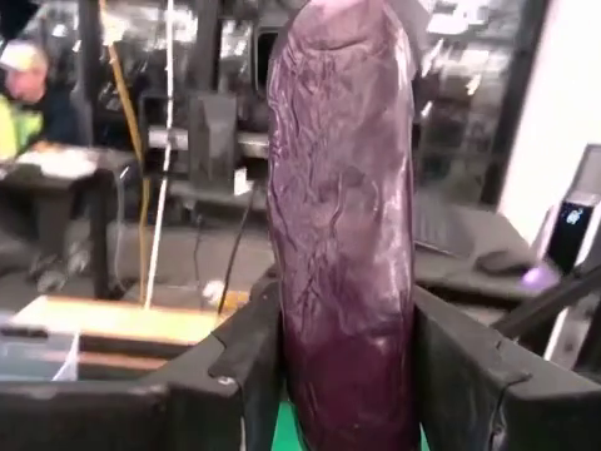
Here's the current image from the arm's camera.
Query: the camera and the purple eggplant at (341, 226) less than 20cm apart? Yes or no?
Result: yes
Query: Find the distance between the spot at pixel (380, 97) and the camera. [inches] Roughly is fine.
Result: 3in or so.
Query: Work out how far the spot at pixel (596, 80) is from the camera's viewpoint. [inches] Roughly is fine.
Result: It's 112in away.
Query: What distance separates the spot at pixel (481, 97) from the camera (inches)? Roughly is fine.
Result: Close to 125in.
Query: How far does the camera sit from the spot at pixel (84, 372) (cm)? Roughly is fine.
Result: It's roughly 47cm from the lens.
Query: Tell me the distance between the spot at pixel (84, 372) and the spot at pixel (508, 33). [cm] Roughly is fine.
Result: Around 355cm.
